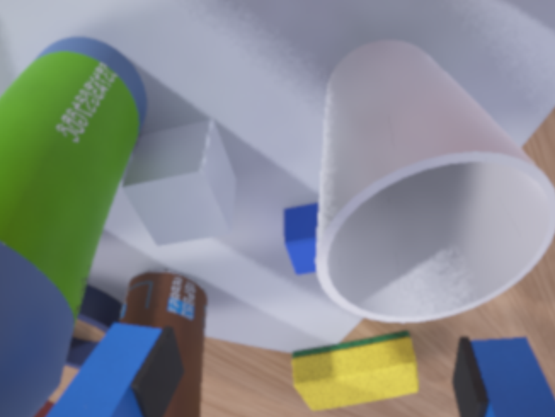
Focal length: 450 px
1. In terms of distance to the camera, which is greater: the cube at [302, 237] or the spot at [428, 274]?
the cube at [302, 237]
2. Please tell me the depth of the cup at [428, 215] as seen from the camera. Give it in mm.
approximately 171 mm
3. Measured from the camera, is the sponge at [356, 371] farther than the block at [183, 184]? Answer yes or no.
yes
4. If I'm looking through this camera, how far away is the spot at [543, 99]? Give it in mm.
approximately 189 mm
